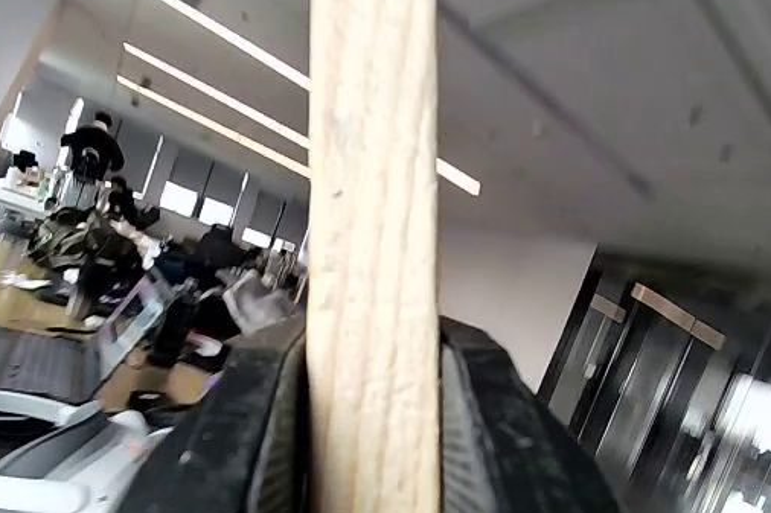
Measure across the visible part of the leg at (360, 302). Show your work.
Actual size ≈ 2.2 cm
Edge pixels: (308, 302), (436, 302)
Apparent size = 436 - 308 = 128 px
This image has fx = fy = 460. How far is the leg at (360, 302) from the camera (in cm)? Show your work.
Distance = focal length * actual size / apparent size = 460 * 2.2 / 128 = 7.9 cm
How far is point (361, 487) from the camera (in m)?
0.075
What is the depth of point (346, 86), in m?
0.084
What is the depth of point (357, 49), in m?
0.084
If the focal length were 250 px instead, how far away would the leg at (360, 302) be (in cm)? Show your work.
Distance = focal length * actual size / apparent size = 250 * 2.2 / 128 = 4.3 cm
